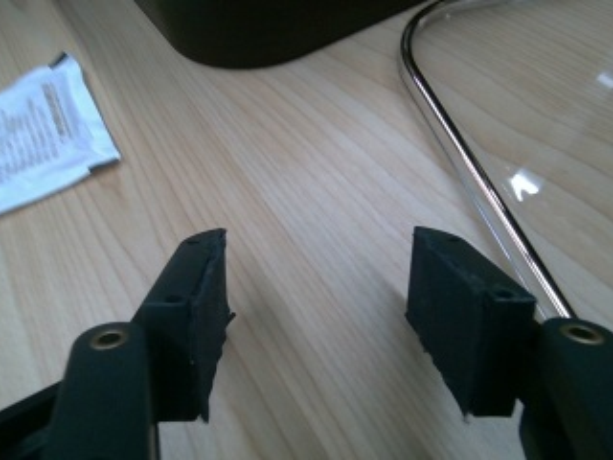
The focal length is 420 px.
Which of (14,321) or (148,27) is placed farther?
(148,27)

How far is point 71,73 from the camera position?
16.9cm

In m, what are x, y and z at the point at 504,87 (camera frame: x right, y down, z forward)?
(0.072, -0.052, 0.155)

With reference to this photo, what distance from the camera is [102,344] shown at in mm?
61

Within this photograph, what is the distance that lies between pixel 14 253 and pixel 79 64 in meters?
0.09

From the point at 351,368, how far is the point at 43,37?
0.656ft

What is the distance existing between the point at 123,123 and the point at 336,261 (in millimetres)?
97

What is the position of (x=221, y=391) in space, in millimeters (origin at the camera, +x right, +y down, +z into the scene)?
(-21, 40, 101)

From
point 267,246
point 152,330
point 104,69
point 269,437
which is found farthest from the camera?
point 104,69

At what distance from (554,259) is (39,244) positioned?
0.498ft

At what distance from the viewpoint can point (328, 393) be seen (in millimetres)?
100

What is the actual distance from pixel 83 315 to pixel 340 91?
4.56 inches

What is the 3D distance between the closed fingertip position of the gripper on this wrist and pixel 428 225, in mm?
36

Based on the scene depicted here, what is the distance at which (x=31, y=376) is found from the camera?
0.342ft

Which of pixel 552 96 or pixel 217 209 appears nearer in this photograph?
pixel 217 209

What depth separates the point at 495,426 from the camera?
9.5cm

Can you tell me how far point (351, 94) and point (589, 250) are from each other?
9.1cm

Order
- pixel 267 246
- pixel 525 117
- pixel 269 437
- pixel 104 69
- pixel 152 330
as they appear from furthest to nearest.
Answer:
pixel 104 69 > pixel 525 117 > pixel 267 246 > pixel 269 437 > pixel 152 330

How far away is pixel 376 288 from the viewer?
115 millimetres

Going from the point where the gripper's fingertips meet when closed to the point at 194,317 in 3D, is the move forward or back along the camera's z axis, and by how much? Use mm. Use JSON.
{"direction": "back", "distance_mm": 48}

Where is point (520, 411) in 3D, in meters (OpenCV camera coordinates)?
(0.045, 0.039, 0.090)

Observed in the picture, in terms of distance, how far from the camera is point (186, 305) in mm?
64

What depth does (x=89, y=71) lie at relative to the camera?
170 millimetres

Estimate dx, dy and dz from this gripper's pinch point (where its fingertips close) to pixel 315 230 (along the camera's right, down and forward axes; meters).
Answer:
(0.000, -0.006, 0.012)

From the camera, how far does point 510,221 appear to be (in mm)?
123

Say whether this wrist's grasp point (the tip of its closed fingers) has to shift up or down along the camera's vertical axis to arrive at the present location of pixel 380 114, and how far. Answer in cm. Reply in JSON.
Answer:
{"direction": "up", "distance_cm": 4.8}

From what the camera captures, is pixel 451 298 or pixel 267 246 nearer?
pixel 451 298
